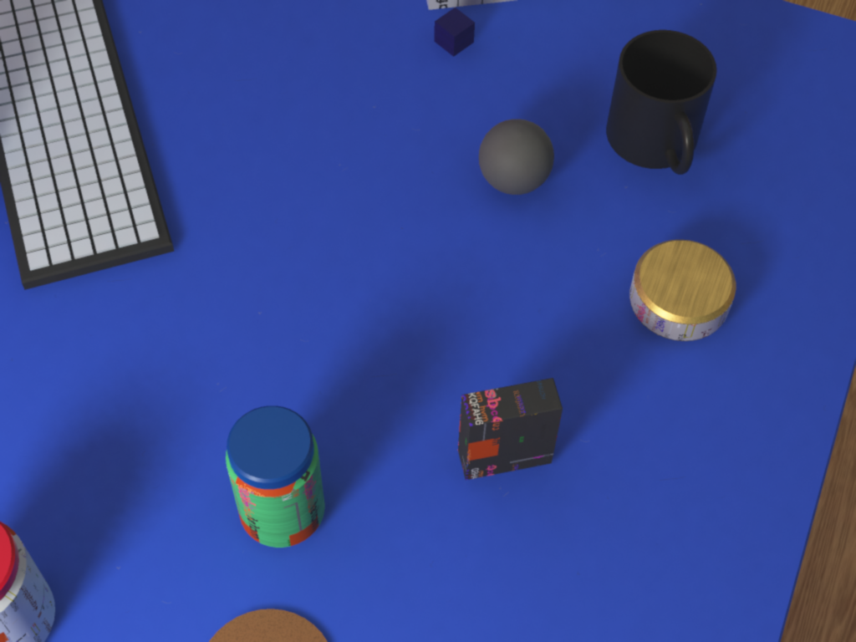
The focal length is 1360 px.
what depth is the jar located at [275, 476] at
37.2 inches

Pick the nearer of the spot at pixel [813, 58] and the can located at [682, 290].
the can located at [682, 290]

Please determine whether the cube located at [454, 32] is closer to the camera than the spot at pixel [383, 466]. Reply YES or NO.
NO

How much depth separates the spot at pixel [546, 426] from the spot at pixel [500, 127]?
6.4 inches

depth from camera for the spot at pixel [324, 442]
42.9 inches

